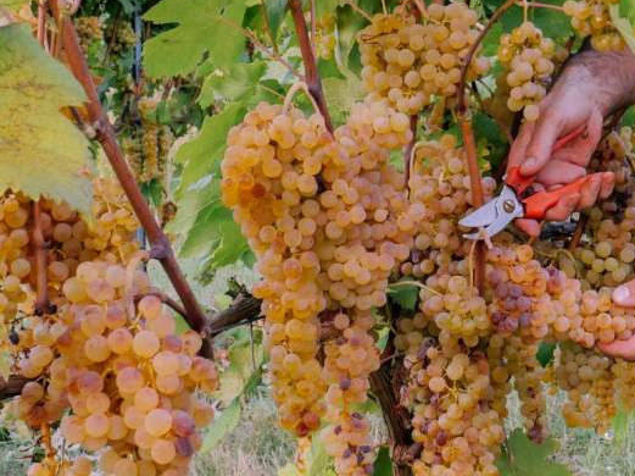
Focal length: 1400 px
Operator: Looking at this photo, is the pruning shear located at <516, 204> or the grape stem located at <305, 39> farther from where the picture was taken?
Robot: The pruning shear
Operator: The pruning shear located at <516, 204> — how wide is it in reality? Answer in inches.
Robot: About 1.8 in
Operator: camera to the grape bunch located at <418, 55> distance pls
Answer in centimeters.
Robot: About 122.0 cm
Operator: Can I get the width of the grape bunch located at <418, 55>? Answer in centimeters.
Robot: About 10.9 cm
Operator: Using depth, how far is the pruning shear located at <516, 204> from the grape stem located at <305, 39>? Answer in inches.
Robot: About 11.4 in
